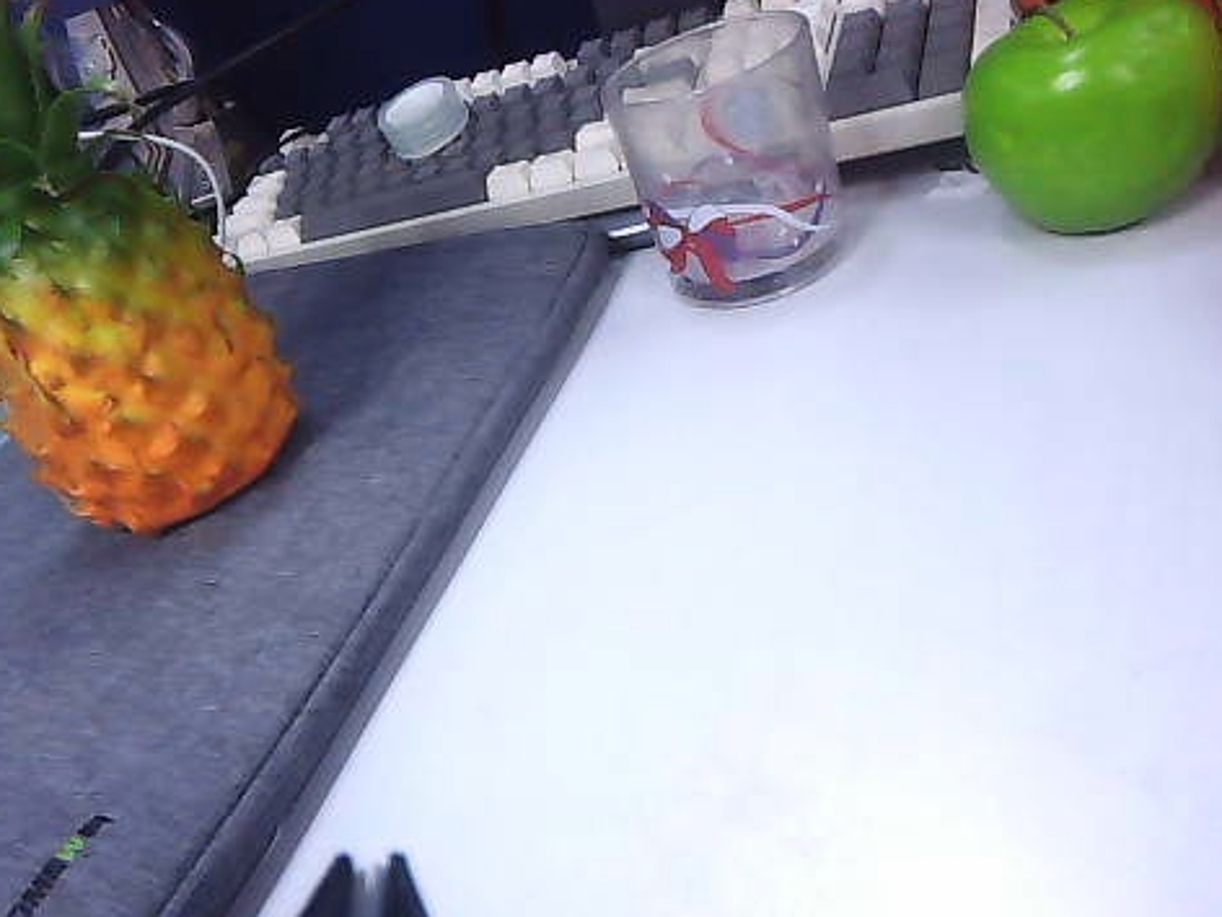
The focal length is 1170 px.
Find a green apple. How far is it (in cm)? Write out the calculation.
Position in the image: (1093, 110)
Endpoints: (1044, 16), (1166, 199)
Apparent span = √((1166 - 1044)² + (199 - 16)²) = 220 px
True span ≈ 7.4 cm
Distance = focal length · true span / apparent span = 1170 · 7.4 / 220 = 39.4 cm
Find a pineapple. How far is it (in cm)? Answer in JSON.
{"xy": [120, 345], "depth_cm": 40.3}
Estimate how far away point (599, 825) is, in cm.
28.4
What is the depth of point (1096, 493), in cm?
31.4
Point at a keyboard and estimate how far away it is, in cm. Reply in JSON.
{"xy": [897, 27], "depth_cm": 50.3}
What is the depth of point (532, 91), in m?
0.625
